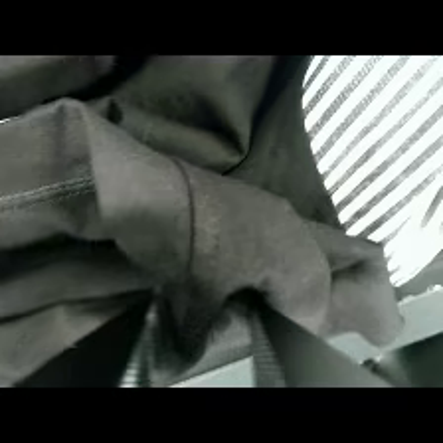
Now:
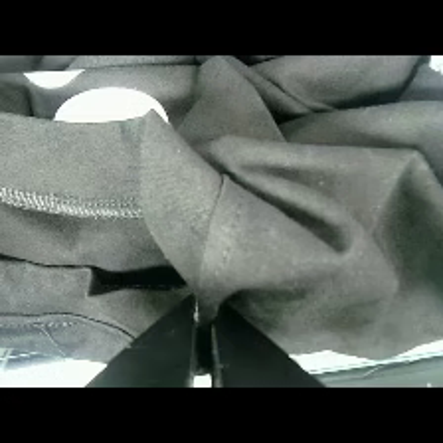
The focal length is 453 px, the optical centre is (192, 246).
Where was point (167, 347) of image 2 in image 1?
on the gripper
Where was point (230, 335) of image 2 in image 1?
on the gripper
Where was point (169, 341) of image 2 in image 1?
on the gripper
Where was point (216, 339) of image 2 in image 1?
on the gripper
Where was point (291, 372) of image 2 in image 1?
on the gripper
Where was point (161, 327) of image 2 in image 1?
on the gripper
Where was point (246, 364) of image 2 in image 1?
on the gripper
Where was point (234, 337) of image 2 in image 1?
on the gripper
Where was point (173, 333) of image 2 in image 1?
on the gripper
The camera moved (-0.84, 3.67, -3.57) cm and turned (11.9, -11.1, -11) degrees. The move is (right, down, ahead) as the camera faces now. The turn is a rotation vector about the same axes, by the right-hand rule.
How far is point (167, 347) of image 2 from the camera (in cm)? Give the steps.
In image 1: it moves with the camera, so can't triangulate
Depth by eye ~ 12.3 cm
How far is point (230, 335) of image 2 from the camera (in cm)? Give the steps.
In image 1: it moves with the camera, so can't triangulate
Depth by eye ~ 12.6 cm
